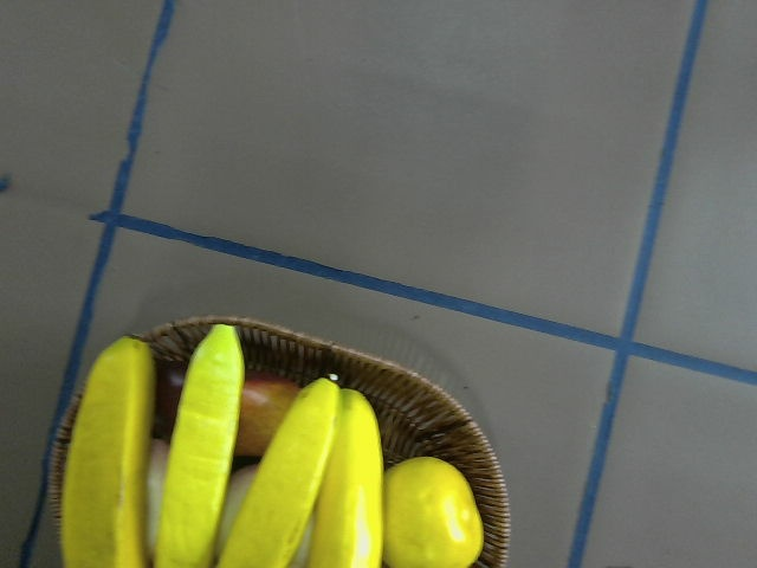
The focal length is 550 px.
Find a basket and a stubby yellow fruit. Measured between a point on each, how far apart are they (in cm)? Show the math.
Basket: pixel (421, 420), depth ~ 39.8 cm
Stubby yellow fruit: pixel (432, 520), depth ~ 33.9 cm
Gap in the image plane ~ 4.7 cm
Depth gap = 39.8 - 33.9 = 5.9 cm
Distance = sqrt(gap in the image plane**2 + depth gap**2) = sqrt(4.7**2 + 5.9**2) = 7.5 cm
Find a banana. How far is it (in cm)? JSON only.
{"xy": [103, 503], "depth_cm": 30.5}
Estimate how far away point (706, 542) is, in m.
0.415
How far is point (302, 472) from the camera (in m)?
0.319
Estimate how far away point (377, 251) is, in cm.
41.9
